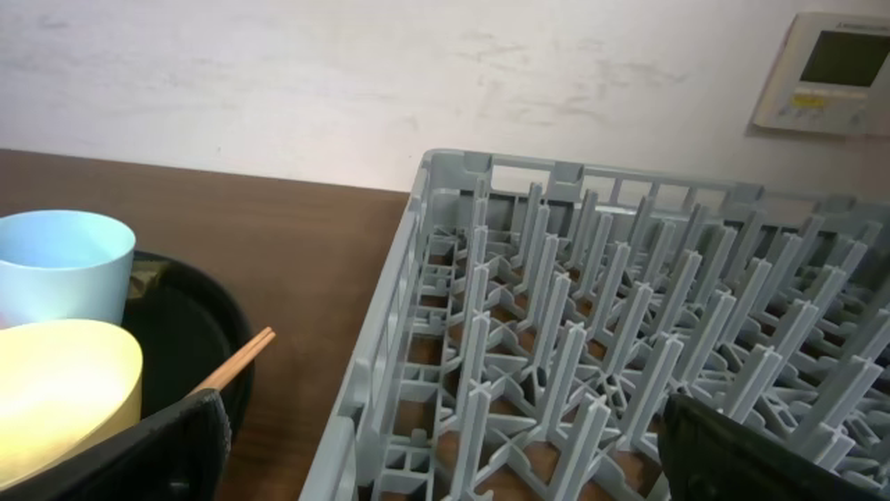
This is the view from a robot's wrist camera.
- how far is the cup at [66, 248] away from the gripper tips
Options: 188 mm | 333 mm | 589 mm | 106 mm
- 333 mm
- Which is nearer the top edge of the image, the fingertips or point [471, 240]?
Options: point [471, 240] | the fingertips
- point [471, 240]
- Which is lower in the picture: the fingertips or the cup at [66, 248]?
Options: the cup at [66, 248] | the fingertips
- the fingertips
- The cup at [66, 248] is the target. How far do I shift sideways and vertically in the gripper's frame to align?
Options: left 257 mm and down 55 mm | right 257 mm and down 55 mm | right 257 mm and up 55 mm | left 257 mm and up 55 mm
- left 257 mm and down 55 mm
